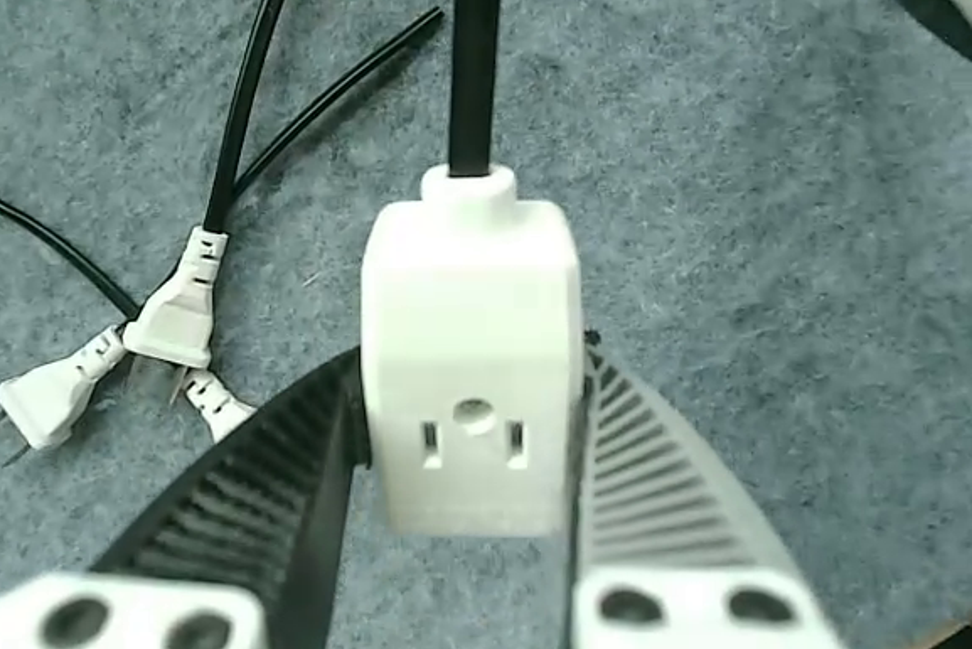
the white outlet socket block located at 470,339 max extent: 6 centimeters
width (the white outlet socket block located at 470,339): 3 centimeters
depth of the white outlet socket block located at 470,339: 11 centimeters
